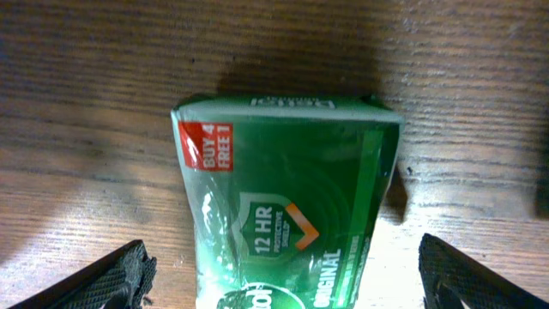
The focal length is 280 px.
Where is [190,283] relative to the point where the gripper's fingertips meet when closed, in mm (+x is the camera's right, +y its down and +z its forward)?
(-36, 23, 29)

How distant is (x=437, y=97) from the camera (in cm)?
8.6

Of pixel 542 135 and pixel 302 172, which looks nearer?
pixel 302 172

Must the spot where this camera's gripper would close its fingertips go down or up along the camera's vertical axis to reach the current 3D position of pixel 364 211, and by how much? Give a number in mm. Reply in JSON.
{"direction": "up", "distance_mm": 20}

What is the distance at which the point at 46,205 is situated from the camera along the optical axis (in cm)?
10.7

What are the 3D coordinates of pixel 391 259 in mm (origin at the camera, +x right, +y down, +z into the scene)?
(49, 43, 114)

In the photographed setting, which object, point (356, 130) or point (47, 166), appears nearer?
point (356, 130)

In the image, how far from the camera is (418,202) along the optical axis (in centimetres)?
10.1

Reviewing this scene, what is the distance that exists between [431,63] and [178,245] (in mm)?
112

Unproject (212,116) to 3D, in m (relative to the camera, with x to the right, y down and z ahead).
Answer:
(-0.013, -0.008, 0.062)

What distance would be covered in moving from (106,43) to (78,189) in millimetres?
56

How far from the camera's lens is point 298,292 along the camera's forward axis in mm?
79

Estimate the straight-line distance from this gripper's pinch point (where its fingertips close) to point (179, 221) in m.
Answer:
0.039

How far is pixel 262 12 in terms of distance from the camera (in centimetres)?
7.7

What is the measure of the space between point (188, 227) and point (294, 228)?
0.185 ft

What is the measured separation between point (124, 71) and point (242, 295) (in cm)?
7.6

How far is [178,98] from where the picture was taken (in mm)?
88

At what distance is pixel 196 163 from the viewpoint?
66 millimetres

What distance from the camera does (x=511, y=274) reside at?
0.377 ft

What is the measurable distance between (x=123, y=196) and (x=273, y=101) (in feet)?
0.233

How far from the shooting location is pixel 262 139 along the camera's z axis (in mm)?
63

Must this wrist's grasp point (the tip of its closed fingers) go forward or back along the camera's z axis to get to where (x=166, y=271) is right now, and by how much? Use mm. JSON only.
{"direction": "forward", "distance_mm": 26}

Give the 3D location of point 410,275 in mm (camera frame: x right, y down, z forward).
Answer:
(59, 52, 117)
